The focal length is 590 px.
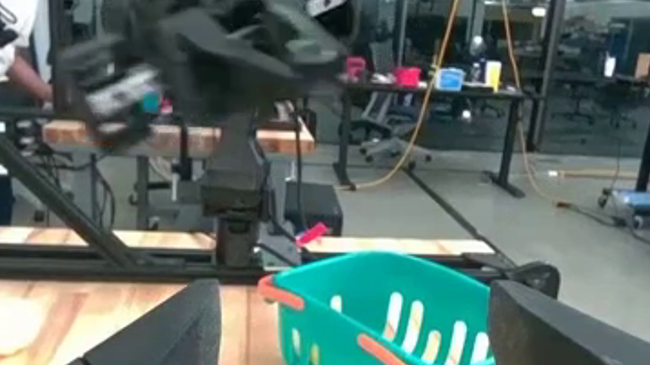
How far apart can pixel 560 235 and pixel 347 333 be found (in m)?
3.71

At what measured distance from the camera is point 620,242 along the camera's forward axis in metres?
3.78

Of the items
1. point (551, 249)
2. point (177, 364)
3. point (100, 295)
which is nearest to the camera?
point (177, 364)

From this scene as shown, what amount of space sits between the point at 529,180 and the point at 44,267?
4860 millimetres

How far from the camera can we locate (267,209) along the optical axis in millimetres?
746

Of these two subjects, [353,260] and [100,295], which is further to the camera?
[100,295]

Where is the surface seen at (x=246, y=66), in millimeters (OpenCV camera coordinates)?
(-38, -56, 288)

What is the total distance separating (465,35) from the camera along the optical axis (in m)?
4.77

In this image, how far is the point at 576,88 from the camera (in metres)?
5.01

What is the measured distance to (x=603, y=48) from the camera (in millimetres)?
4921

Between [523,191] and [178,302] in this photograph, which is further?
[523,191]

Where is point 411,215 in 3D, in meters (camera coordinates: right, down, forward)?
(0.563, 0.216, 3.866)

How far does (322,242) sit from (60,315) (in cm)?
37.0

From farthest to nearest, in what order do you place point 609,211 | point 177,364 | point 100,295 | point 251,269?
point 609,211, point 251,269, point 100,295, point 177,364

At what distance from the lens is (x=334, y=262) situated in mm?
615

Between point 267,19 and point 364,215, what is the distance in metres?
3.48

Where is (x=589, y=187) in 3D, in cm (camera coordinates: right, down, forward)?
(226.3, 4.9, 505.6)

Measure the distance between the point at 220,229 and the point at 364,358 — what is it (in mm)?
342

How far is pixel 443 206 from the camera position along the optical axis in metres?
4.14

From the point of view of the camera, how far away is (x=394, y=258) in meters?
0.61

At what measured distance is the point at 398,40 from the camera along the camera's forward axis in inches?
185.30

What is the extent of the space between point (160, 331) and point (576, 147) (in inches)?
219.26

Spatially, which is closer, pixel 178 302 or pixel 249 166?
pixel 178 302
